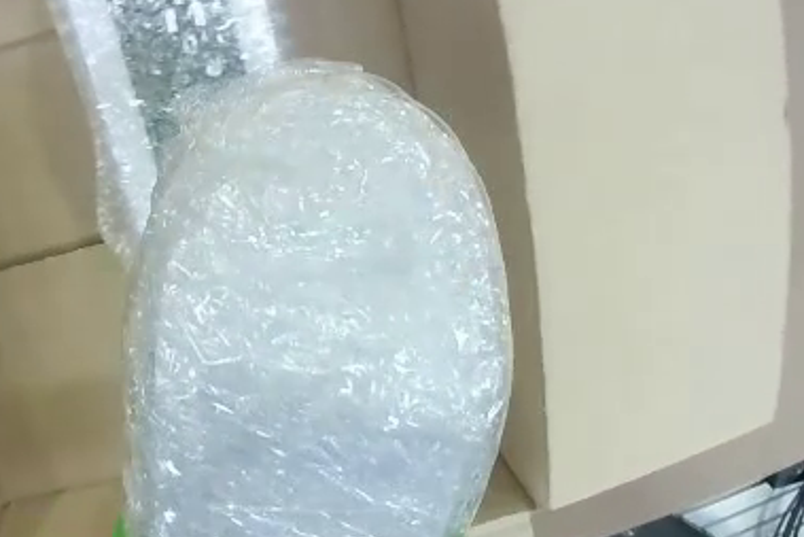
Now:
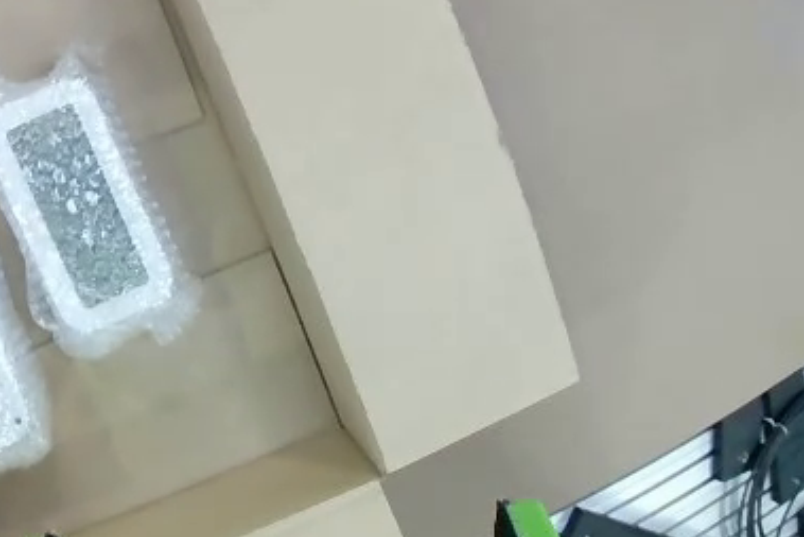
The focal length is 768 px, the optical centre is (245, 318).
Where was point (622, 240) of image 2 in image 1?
[801, 242]
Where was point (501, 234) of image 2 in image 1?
[756, 243]
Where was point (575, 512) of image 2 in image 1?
hidden
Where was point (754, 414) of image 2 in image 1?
out of view
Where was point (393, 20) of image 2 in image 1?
out of view
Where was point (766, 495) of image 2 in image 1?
out of view
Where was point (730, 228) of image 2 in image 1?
out of view
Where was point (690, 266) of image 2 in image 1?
out of view
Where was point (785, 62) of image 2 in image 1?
out of view
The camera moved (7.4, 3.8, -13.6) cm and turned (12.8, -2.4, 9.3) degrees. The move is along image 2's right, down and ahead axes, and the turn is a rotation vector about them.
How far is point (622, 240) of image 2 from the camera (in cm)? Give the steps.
Match in image 1: (801, 242)
Lens distortion: too large to triangulate
Estimated depth ≈ 50.4 cm
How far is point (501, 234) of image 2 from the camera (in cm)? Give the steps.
Match in image 1: (756, 243)
Lens distortion: too large to triangulate
Estimated depth ≈ 38.5 cm
